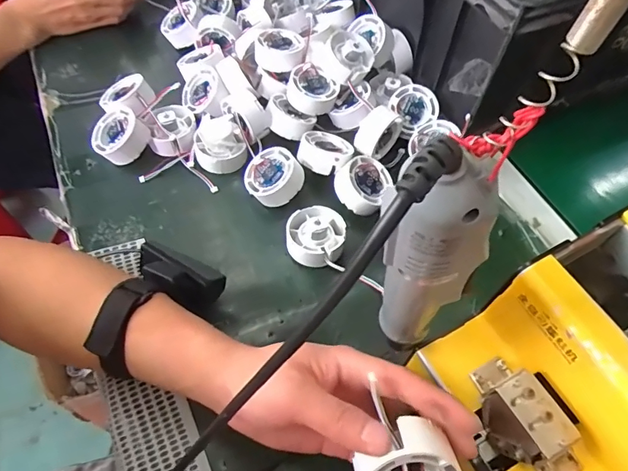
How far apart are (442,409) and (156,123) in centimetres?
40.5

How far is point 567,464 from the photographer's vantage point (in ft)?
0.853

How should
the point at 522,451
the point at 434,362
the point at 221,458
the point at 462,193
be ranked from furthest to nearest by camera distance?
the point at 221,458 > the point at 434,362 > the point at 522,451 > the point at 462,193

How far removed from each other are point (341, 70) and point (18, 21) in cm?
41.6

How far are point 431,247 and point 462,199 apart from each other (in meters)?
0.027

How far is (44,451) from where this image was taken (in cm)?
99.3

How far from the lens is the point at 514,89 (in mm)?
469

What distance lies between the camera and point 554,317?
24.6cm

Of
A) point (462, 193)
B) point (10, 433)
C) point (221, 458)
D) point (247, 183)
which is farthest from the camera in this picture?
point (10, 433)

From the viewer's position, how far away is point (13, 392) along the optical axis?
3.486ft

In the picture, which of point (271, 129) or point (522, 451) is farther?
point (271, 129)

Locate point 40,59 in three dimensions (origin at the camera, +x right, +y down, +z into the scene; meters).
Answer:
(-0.347, -0.223, 0.565)

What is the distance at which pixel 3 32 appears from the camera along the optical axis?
55.2 cm

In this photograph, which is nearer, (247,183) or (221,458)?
(221,458)

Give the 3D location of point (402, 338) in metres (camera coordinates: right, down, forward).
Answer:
(0.056, 0.065, 0.283)

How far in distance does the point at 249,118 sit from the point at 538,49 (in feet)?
0.932

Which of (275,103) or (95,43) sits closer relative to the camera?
(275,103)

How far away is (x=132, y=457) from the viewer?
328mm

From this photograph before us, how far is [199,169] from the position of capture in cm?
47.8

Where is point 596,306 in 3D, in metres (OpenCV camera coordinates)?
(0.154, 0.039, 0.244)

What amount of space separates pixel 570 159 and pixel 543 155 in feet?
0.220

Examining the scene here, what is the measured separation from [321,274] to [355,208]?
7.6cm

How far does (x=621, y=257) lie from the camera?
0.285 m
